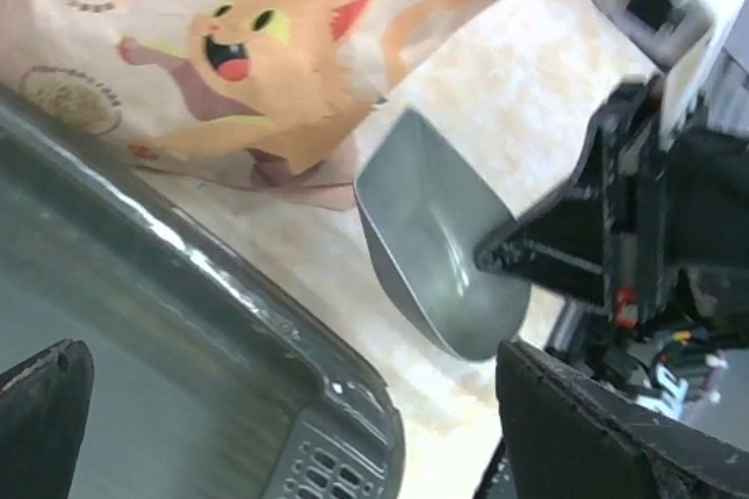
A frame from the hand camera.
Checking: how far is the printed peach bag at (219,8) from my camera right now, in centimeters? Leave out the unit. 32.3
Before grasping the printed peach bag at (219,8), should you move the gripper right? Nope.
